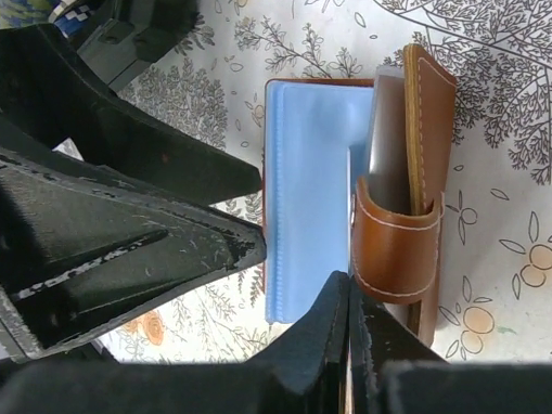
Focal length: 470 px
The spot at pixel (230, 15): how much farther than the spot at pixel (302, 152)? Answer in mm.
93 millimeters
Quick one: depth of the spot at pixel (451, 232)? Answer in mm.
181 millimeters
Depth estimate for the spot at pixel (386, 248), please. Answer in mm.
121 millimeters
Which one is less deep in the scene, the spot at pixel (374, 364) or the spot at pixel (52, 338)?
the spot at pixel (374, 364)
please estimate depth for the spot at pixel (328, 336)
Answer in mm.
89 millimeters
